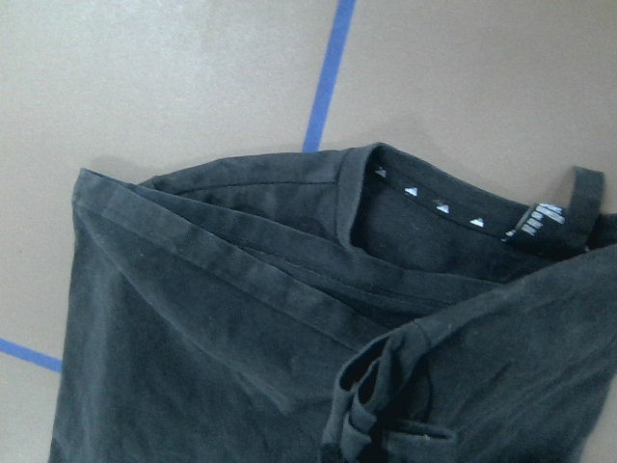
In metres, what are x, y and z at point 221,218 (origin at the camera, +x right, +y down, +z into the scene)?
(-0.054, -0.007, 0.274)

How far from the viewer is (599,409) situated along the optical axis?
0.821ft

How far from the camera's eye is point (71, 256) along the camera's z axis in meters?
0.308

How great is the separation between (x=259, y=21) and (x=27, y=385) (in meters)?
0.304

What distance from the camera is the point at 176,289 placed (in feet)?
0.926

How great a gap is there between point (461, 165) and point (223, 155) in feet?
0.473

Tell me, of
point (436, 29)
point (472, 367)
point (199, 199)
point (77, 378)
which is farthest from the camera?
point (77, 378)

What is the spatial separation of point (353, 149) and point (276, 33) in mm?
85

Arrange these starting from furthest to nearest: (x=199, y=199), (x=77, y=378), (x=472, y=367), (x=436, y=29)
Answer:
(x=77, y=378) > (x=199, y=199) > (x=436, y=29) > (x=472, y=367)

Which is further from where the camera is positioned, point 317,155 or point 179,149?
point 179,149

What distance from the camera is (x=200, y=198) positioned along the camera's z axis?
0.277m

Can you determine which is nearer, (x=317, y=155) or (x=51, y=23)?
(x=317, y=155)

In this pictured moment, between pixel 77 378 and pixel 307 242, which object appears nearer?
pixel 307 242

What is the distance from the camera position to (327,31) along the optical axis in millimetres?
262

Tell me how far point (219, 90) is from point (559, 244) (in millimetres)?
218

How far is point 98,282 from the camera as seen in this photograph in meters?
0.300

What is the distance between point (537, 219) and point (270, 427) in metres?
0.204

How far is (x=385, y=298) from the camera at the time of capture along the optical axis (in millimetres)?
252

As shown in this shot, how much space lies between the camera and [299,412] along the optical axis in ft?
0.906

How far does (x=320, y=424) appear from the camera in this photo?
0.271 metres

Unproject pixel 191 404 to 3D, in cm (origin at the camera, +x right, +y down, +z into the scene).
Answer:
(-7.8, 11.6, 29.5)

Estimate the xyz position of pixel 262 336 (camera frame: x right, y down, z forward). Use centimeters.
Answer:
(-2.9, 6.5, 27.4)

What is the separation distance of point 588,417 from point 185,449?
250 millimetres
